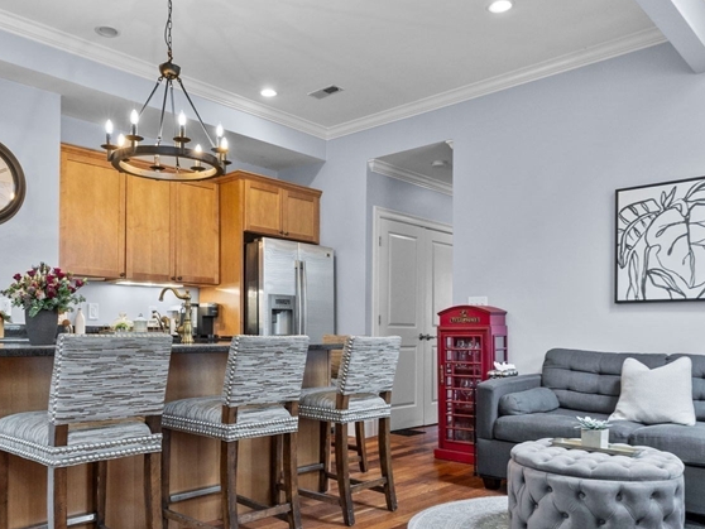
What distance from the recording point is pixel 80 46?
453 centimetres

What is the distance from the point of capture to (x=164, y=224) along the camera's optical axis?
5547 mm

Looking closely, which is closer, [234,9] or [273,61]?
[234,9]

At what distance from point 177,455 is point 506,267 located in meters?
3.14

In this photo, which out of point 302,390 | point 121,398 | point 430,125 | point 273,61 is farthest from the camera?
point 430,125

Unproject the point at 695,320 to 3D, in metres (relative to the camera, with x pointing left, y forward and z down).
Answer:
(-2.23, 4.22, 0.39)

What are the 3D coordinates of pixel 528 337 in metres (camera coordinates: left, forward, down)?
(-1.36, 4.94, 0.59)

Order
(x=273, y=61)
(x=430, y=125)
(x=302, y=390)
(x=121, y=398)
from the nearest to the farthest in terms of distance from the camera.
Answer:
(x=121, y=398)
(x=302, y=390)
(x=273, y=61)
(x=430, y=125)

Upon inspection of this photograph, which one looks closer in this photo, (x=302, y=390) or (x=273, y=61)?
(x=302, y=390)

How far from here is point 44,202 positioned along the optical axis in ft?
15.0

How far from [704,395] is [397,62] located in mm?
3159

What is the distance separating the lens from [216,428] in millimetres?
2612

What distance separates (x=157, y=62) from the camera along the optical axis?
16.1 ft

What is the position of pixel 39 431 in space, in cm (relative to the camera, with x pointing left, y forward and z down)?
(111, 209, 59)

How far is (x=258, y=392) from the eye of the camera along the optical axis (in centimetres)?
272

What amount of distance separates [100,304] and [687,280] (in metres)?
4.51

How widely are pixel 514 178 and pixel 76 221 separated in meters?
3.51

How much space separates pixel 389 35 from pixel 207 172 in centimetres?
171

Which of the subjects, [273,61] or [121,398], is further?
[273,61]

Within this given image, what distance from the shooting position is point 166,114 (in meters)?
5.22

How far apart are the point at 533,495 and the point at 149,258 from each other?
12.7 ft

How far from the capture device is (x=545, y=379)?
4.50 meters

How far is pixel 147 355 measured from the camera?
2.24m
